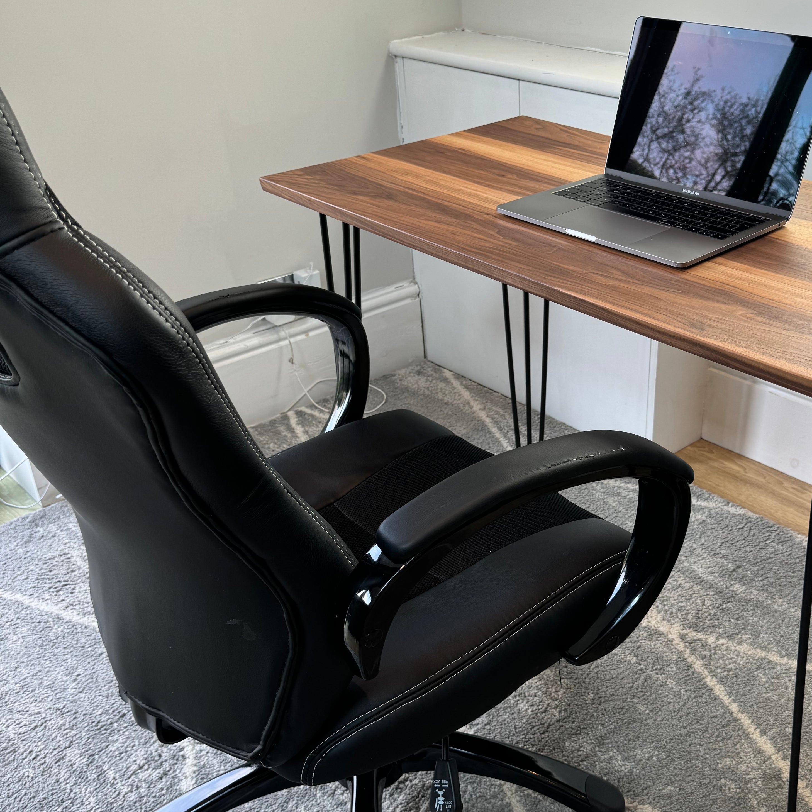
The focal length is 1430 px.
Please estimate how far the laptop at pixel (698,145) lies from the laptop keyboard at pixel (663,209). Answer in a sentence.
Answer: It's about 0.3 feet.
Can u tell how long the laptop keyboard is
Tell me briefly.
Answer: Best guess, 0.8 feet.
